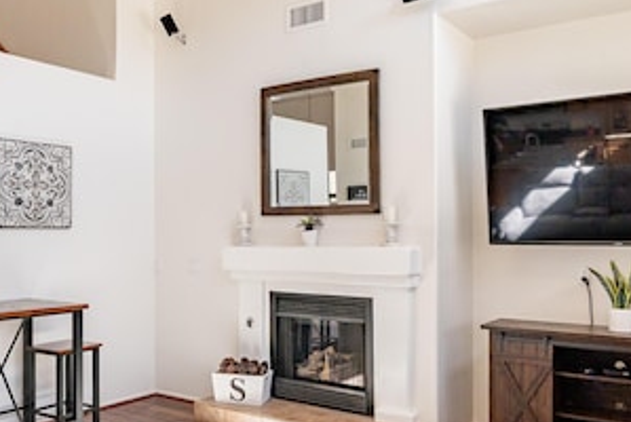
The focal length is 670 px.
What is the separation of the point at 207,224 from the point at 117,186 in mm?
776

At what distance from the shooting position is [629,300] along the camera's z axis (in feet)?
12.3

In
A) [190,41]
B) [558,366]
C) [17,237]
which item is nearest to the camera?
[558,366]

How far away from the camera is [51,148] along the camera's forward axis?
185 inches

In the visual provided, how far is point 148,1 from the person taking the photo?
5515 millimetres

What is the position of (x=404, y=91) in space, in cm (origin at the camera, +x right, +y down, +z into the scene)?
(55, -75, 426)

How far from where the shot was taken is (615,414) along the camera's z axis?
3.85 m

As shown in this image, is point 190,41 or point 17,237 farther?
point 190,41

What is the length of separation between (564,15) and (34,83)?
352 centimetres

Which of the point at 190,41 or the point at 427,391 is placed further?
the point at 190,41

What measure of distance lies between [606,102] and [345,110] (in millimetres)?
1577

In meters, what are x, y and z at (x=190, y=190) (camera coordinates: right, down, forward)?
(-1.00, -0.16, 5.28)

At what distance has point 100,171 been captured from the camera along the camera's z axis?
16.6ft

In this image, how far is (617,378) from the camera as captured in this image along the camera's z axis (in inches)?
143

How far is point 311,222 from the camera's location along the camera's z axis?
15.0ft

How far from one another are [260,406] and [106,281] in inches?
62.4

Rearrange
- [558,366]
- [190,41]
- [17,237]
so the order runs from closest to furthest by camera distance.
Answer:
[558,366], [17,237], [190,41]

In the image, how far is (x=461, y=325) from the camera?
444cm

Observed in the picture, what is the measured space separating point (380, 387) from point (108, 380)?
2.16 meters

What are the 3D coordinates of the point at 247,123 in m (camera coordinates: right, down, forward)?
(-0.51, -0.65, 4.98)

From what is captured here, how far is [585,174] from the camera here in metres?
3.87

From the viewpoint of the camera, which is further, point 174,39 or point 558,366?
point 174,39

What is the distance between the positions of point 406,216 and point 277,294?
1126 millimetres
